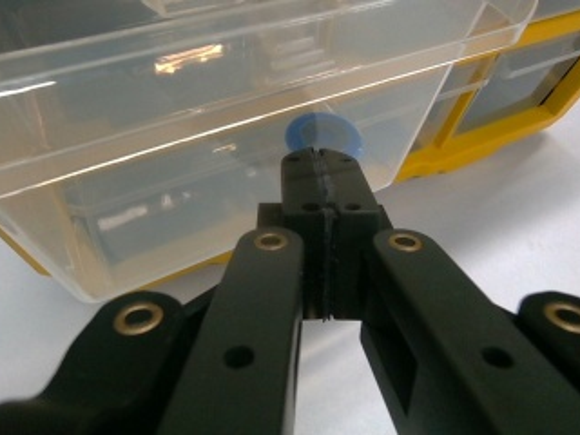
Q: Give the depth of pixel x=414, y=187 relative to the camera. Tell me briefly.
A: It's roughly 30.6 cm from the lens.
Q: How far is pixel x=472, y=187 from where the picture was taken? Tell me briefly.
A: It's about 31.2 cm away.
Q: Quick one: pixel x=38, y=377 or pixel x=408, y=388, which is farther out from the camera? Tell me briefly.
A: Pixel x=38, y=377 lies farther out.
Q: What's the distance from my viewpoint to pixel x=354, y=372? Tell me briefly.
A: Approximately 22.6 cm.
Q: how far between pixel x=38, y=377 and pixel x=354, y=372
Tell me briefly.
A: That's roughly 17.2 cm.
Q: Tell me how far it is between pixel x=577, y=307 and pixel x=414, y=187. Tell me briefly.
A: Around 24.9 cm.
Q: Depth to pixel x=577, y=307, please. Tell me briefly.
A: Somewhere near 6.5 cm.
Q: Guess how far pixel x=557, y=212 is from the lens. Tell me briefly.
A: 30.5 cm.
